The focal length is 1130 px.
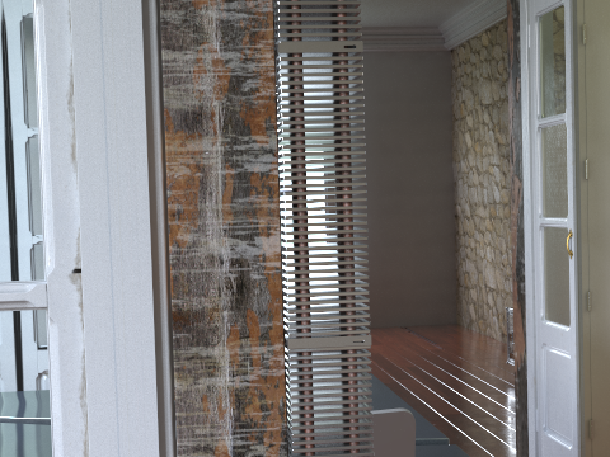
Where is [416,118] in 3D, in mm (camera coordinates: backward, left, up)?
(-11407, -1127, 1110)

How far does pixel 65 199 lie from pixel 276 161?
0.29 metres

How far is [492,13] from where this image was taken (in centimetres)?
963

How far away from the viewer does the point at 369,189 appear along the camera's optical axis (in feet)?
37.3

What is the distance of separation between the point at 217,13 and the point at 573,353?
3.35 meters

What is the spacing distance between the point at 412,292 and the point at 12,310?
32.9 feet

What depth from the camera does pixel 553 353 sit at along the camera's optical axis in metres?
4.83

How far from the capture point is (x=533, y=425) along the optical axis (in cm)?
506

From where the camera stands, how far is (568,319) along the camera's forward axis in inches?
183

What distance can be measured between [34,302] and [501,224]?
8549mm

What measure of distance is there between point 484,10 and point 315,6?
855 cm

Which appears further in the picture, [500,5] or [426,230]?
[426,230]

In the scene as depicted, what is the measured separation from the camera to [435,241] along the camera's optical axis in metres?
11.5

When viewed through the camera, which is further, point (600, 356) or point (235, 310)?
point (600, 356)

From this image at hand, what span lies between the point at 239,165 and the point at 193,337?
0.79ft

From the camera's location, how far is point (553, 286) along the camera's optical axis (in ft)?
15.8

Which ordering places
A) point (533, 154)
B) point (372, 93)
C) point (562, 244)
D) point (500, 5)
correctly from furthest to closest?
point (372, 93), point (500, 5), point (533, 154), point (562, 244)

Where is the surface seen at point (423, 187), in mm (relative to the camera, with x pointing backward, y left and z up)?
(-11429, -1209, 418)

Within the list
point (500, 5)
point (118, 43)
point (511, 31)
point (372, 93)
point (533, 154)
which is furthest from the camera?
point (372, 93)

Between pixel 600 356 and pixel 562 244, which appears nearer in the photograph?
pixel 562 244

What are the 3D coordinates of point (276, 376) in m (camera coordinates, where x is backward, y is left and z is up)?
(-1.54, 0.04, -0.20)

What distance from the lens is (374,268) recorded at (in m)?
11.4

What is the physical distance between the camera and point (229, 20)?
1522mm
